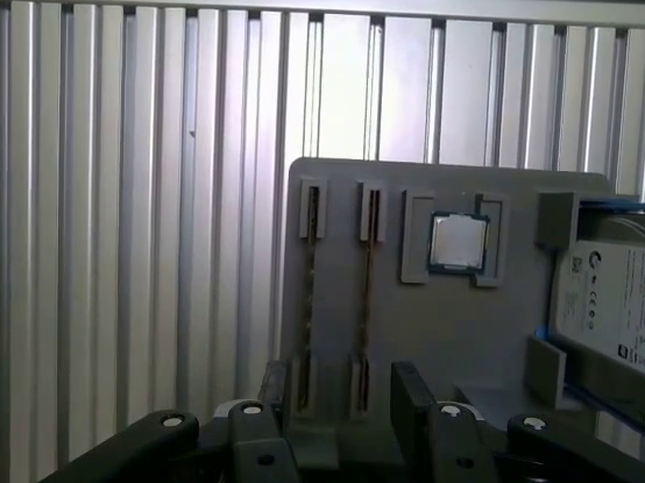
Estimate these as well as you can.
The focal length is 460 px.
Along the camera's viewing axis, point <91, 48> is 0.285 m out.
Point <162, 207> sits 0.295 m from the camera.
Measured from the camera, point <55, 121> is 0.288 m away.
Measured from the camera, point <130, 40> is 0.287 m away.
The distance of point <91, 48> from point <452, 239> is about 0.258 m.
